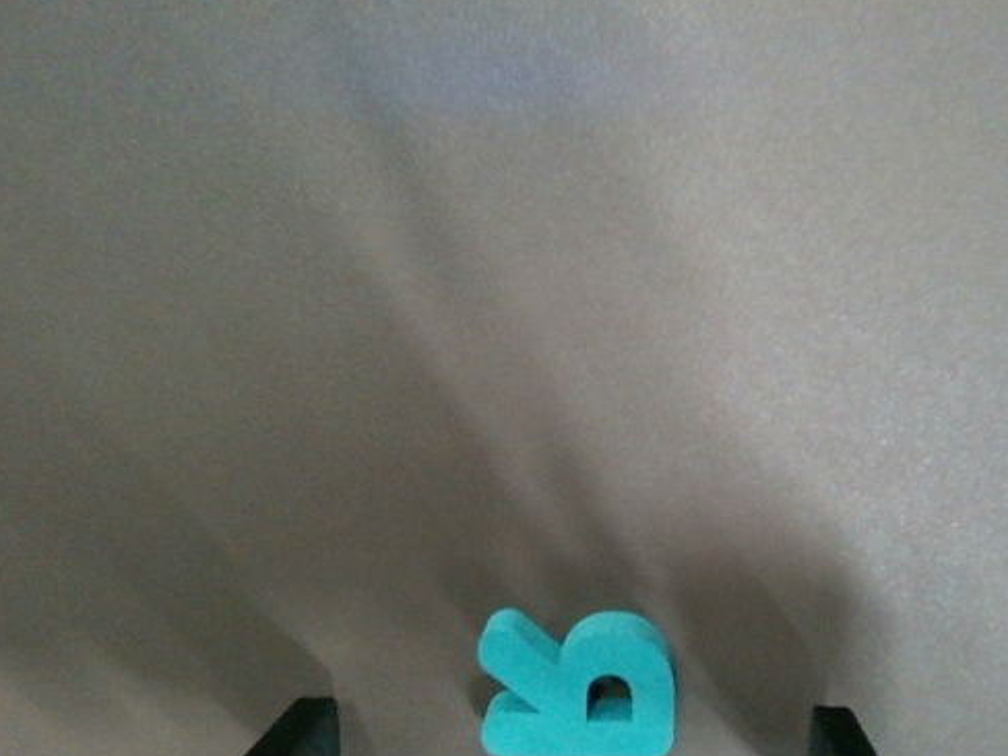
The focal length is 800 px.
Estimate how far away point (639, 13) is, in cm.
12.0
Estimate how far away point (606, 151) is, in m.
0.125
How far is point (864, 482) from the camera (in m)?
0.137
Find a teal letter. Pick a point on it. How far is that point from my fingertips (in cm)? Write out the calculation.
Where the fingertips would meet: pixel (575, 745), depth ~ 16.4 cm
Teal letter: pixel (577, 686), depth ~ 13.9 cm
Forward = object depth - fingertip depth = 13.9 - 16.4 = -2.5 cm
Right of the fingertips ~ 0.2 cm
Down from the fingertips ~ -2.0 cm
Total distance = sqrt(forward**2 + right**2 + down**2) = sqrt((-2.5)**2 + 0.2**2 + (-2.0)**2) = 3.2 cm
